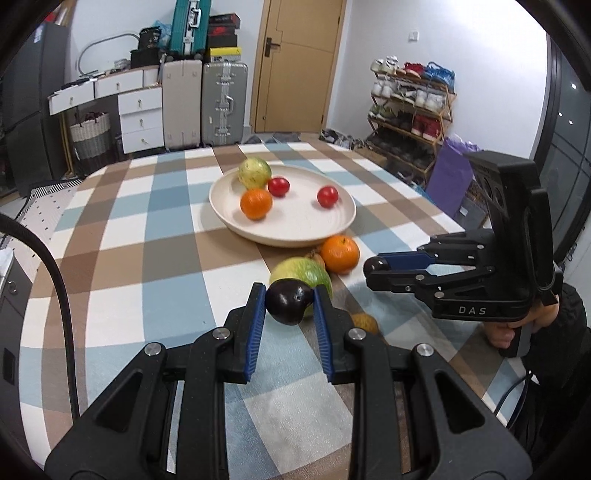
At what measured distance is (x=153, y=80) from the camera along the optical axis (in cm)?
115.8

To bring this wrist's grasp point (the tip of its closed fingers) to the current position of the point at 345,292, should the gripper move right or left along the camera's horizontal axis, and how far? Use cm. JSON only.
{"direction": "right", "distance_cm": 5.6}

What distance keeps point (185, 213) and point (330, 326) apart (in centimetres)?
26.1

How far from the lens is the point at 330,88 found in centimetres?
222.4

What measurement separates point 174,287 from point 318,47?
2639 mm

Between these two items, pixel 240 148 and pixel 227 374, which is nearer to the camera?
pixel 227 374

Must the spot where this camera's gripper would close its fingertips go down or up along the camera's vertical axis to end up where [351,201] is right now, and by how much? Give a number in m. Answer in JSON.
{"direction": "up", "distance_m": 0.077}

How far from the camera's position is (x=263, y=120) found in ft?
7.226

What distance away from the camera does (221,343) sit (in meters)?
0.070

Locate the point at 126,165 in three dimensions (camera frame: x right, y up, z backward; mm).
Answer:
(-354, 142, -388)

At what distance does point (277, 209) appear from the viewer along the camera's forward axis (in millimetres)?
312

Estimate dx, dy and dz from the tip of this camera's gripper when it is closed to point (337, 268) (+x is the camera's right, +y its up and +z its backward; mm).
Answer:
(49, -3, -92)

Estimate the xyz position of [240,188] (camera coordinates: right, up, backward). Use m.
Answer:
(-0.075, 0.066, -0.343)

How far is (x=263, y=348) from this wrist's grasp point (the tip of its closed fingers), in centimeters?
6.9

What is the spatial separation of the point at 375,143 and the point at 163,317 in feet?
6.186

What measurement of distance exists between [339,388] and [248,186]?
0.282 metres

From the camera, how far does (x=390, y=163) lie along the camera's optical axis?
162.5 centimetres

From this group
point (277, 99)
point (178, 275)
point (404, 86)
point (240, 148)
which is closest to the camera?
point (178, 275)

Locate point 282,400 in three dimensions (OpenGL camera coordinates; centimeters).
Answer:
(-0.5, -12.1, -12.9)

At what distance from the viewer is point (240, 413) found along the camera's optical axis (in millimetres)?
116

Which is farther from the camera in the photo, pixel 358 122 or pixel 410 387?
pixel 358 122

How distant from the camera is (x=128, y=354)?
0.129 meters

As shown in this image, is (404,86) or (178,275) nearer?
(178,275)

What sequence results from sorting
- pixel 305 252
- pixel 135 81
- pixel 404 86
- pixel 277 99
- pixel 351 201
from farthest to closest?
pixel 277 99 > pixel 404 86 > pixel 135 81 > pixel 351 201 > pixel 305 252

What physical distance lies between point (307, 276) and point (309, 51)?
2561mm

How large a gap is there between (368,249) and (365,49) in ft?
7.969

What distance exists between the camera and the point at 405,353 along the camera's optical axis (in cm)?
6.6
